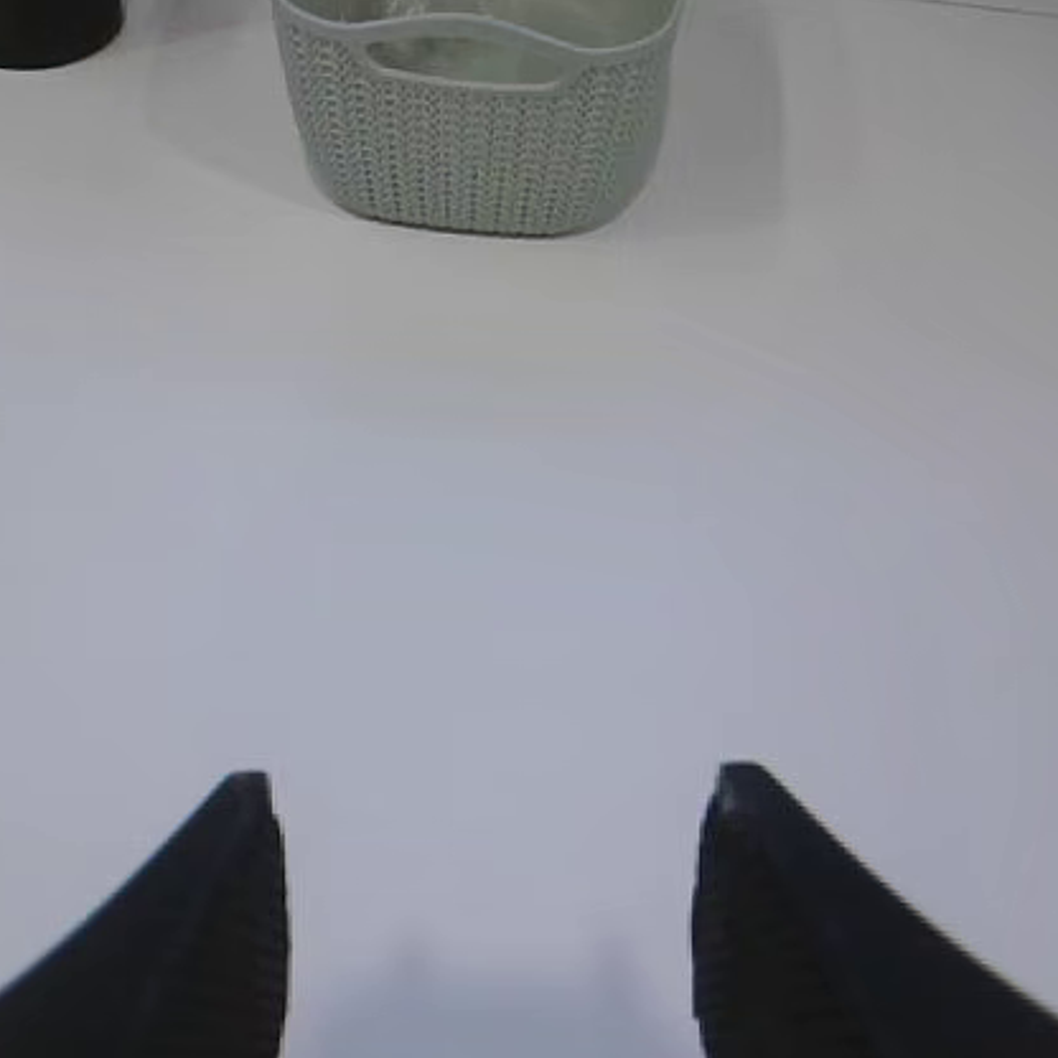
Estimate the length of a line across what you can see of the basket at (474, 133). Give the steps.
Physical size ≈ 14.2 cm
Opposite edges: (293, 109), (667, 109)
Apparent size = 667 - 293 = 374 px
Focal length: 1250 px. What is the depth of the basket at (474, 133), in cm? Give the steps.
Depth = focal length * physical size / apparent size = 1250 * 14.2 / 374 = 47.5 cm
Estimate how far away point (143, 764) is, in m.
0.358
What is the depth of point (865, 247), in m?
0.517
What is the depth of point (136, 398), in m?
0.442
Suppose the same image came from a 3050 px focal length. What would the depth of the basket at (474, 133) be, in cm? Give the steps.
Depth = focal length * physical size / apparent size = 3050 * 14.2 / 374 = 115.8 cm
